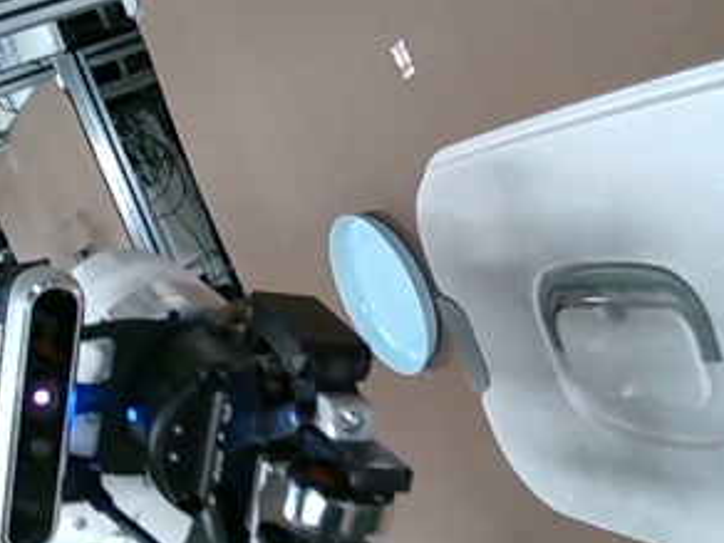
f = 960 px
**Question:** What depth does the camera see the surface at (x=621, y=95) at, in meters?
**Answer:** Approx. 0.410 m

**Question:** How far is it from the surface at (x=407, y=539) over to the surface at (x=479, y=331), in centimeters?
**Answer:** Approx. 79.4 cm

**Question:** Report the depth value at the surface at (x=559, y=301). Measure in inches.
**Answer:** Approx. 19.6 in

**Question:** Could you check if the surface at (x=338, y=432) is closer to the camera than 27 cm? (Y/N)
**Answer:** N

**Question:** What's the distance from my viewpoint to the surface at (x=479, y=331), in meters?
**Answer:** Approx. 0.581 m

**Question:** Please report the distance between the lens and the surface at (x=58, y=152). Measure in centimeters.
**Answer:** Approx. 243.1 cm

